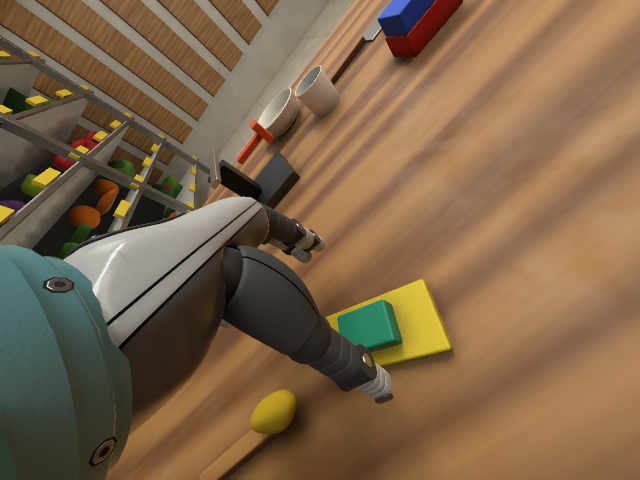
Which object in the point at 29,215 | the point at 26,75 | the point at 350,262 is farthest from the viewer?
the point at 26,75

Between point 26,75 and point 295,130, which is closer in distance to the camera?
point 295,130

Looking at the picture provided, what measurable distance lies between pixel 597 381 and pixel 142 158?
17.189 ft

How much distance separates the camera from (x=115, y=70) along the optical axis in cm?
333.7

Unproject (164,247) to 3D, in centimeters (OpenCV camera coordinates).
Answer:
(-4.2, 0.2, 6.4)

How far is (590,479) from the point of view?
4.03 inches

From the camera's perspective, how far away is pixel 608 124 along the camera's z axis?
150 millimetres

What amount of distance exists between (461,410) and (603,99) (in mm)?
220

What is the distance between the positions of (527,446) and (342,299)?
0.14m

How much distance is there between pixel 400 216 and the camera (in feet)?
0.74

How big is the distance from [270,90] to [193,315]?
4590 millimetres

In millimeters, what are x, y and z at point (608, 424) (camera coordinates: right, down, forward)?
(128, 82, 105)

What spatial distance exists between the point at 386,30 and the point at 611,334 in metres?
0.39

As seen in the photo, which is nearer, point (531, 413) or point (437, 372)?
point (531, 413)

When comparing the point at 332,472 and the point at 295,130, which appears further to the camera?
the point at 295,130

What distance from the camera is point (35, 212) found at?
1.49 metres

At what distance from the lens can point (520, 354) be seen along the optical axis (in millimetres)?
133

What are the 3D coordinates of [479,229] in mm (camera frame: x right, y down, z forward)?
(117, -8, 174)

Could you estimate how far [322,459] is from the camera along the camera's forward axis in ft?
0.59

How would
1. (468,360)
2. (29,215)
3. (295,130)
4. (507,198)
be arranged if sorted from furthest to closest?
(29,215), (295,130), (507,198), (468,360)

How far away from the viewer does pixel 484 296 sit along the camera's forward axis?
155 mm

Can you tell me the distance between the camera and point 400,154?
25.9 cm

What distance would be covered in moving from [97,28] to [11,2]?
2.471 feet
